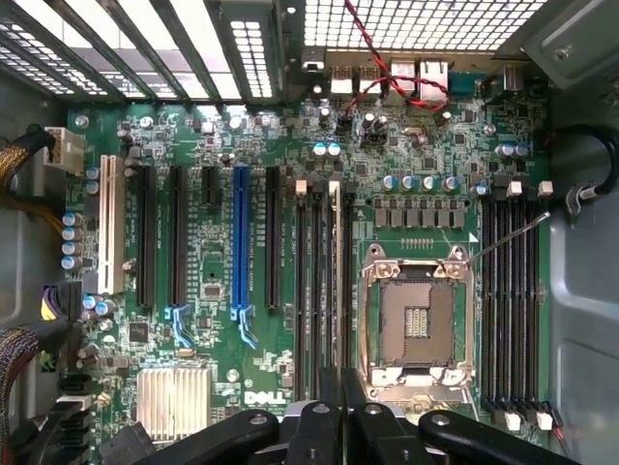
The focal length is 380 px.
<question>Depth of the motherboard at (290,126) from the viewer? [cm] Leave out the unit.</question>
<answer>25.4</answer>
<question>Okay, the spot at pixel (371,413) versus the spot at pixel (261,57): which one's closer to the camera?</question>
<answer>spot at pixel (371,413)</answer>
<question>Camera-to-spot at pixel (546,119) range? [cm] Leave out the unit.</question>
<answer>25.9</answer>
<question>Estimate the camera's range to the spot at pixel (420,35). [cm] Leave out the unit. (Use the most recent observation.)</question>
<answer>20.3</answer>
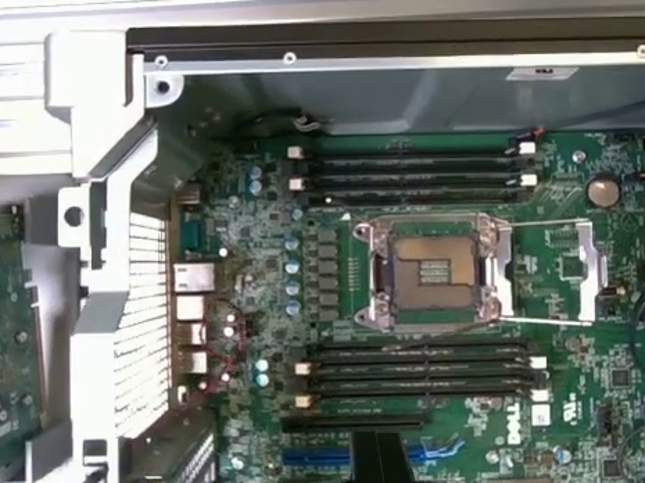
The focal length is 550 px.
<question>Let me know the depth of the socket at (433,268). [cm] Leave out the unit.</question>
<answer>35.6</answer>
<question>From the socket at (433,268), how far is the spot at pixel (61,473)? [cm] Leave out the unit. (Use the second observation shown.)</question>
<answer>28.7</answer>
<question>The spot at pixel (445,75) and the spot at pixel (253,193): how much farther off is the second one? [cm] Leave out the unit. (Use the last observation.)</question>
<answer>11.3</answer>
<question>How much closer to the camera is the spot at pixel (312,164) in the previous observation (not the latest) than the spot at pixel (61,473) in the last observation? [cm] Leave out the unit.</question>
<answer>11.8</answer>
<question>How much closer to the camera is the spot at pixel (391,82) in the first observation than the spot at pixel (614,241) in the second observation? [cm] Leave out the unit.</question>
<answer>12.8</answer>
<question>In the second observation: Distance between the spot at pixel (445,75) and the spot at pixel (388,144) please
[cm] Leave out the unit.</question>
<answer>11.5</answer>
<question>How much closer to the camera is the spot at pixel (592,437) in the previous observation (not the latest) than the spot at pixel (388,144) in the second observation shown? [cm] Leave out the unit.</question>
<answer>14.2</answer>
